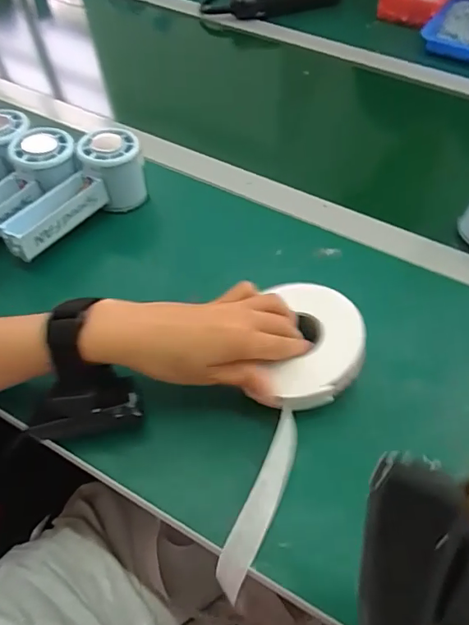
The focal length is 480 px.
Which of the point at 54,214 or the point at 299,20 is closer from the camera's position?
the point at 54,214

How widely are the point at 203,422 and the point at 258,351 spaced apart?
7.3 centimetres

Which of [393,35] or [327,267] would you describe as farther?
[393,35]

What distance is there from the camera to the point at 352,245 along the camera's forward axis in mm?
454

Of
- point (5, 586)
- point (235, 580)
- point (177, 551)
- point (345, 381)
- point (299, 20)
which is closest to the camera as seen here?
point (235, 580)

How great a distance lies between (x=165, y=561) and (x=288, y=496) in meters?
0.21

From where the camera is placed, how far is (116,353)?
0.31 meters

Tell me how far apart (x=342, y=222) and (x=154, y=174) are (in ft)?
0.69

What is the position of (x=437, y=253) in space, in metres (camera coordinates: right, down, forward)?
(0.197, -0.057, 0.453)

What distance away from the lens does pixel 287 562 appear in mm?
283

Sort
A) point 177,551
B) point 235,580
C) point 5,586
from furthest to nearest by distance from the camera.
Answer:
point 177,551, point 5,586, point 235,580

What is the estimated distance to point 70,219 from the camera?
1.460 feet

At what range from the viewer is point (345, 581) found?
27.2cm

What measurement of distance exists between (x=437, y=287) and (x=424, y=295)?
0.53 inches

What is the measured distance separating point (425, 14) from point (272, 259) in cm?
56.9

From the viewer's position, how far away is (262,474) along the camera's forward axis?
0.968ft

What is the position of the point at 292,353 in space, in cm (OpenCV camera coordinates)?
(4.2, 3.0, 34.0)

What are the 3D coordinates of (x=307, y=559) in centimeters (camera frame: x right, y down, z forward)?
(4.5, 15.2, 28.2)

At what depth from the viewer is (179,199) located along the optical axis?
0.50m

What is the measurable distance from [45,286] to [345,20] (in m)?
0.67

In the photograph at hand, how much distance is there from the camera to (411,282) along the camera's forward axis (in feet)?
1.40

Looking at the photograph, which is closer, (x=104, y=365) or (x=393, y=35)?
(x=104, y=365)

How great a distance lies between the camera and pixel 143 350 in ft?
1.00
